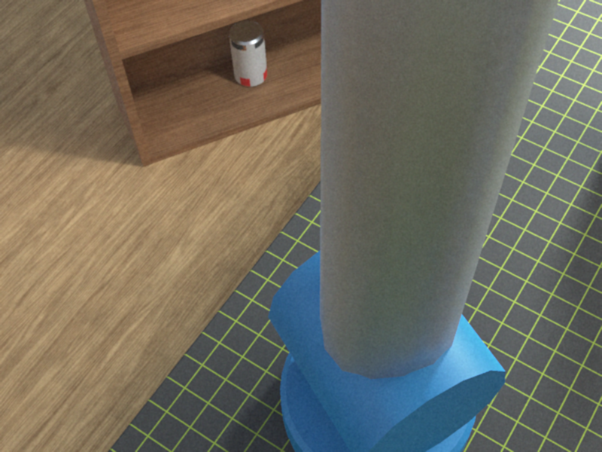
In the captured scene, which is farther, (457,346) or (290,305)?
(290,305)

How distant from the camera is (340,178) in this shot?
0.345 m

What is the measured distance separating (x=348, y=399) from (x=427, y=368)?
0.166 ft

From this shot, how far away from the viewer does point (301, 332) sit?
1.681ft

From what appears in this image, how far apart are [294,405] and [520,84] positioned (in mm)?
347

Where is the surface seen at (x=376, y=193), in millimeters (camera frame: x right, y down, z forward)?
(30, -13, 333)

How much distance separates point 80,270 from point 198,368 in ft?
2.945

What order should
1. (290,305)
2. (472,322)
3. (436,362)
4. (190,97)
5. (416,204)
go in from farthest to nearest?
(190,97), (472,322), (290,305), (436,362), (416,204)

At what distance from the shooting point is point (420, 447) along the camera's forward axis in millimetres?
532

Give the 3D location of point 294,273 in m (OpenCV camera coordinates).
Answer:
(-0.004, 0.030, 0.517)

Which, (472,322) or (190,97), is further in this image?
(190,97)

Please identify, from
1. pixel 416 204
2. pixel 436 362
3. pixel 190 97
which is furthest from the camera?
pixel 190 97

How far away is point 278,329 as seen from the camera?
0.539m

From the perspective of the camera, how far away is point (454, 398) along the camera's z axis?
19.10 inches

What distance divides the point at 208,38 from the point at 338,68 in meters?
1.400

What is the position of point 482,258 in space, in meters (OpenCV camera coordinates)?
(0.148, 0.026, 0.680)

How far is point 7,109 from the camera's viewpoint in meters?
1.686

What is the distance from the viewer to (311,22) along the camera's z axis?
173.1 cm

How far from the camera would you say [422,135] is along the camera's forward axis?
0.296 meters

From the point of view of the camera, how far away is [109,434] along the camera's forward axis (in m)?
1.311

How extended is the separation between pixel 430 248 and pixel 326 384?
170 millimetres

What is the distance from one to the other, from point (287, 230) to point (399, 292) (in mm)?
316
